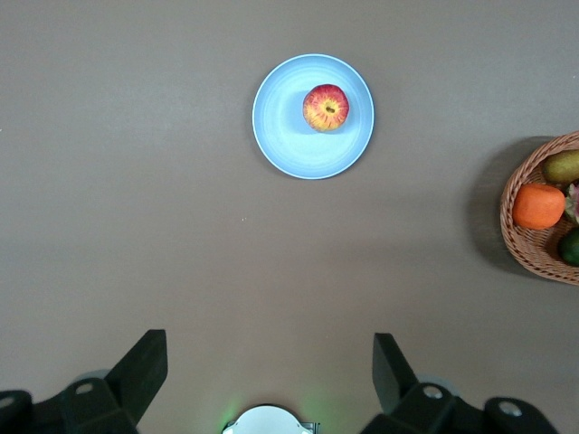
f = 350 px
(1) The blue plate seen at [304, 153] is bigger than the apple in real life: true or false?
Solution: true
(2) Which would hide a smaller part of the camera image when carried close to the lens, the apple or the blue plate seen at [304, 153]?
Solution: the apple
